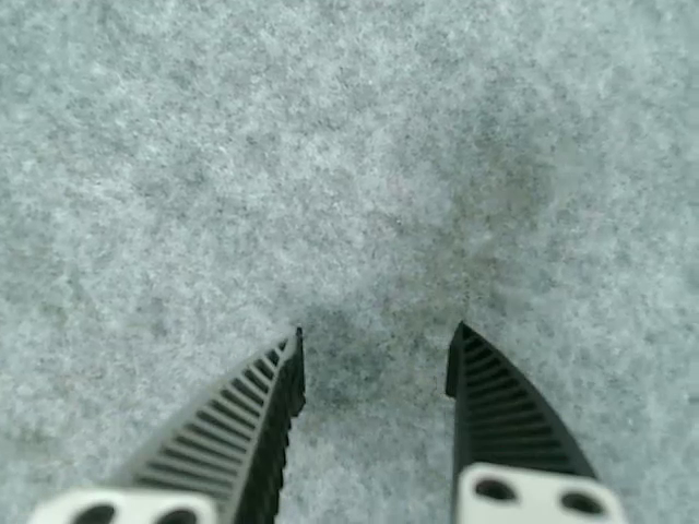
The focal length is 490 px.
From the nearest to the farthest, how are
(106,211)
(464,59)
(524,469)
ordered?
(524,469) < (106,211) < (464,59)

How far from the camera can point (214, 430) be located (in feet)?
0.291

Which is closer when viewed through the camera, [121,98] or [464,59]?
[121,98]

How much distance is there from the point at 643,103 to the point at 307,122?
116 mm

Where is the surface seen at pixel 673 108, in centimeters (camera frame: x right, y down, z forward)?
(11.2, -5.3, 17.1)

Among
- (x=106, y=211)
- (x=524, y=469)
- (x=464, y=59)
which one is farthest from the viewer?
(x=464, y=59)

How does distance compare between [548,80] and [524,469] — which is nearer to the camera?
[524,469]

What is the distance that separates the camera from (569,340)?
162 millimetres

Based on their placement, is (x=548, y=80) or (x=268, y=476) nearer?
(x=268, y=476)

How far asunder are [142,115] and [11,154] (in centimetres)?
3.4

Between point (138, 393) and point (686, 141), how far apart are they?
195 millimetres

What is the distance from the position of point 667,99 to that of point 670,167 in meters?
0.023

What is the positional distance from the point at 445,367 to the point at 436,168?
61 millimetres

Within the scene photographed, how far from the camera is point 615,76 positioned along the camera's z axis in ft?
0.543

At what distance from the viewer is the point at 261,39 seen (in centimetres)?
14.2

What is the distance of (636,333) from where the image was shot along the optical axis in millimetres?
167

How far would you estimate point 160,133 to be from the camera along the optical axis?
5.35 inches

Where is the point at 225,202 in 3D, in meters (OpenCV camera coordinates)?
(-0.035, -0.017, 0.139)

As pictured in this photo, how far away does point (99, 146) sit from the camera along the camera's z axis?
133 mm

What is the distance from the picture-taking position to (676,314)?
0.171 metres

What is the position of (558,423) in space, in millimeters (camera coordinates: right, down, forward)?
(38, 29, 89)

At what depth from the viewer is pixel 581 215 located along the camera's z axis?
0.534 ft

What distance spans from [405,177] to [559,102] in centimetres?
5.9
